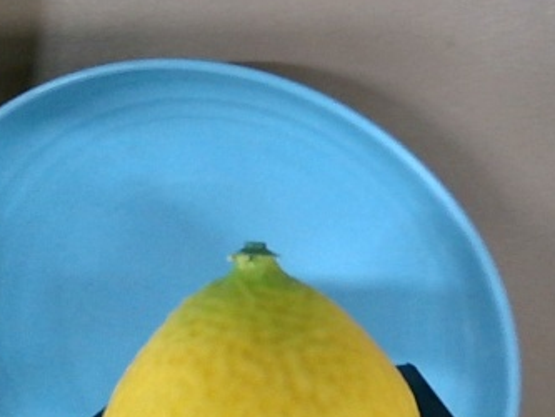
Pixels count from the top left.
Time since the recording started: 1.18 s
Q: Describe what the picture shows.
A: A yellow lemon with a greenish stem end is seen close up over a round blue plate on a brownish surface.
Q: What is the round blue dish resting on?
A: A brownish surface
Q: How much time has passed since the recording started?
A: 1.18 seconds
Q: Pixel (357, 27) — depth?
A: Estimated at 18.9 cm.
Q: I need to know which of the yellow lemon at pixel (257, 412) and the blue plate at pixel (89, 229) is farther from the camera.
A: Farther: the blue plate
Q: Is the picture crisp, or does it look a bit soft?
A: The picture looks a bit soft and grainy.
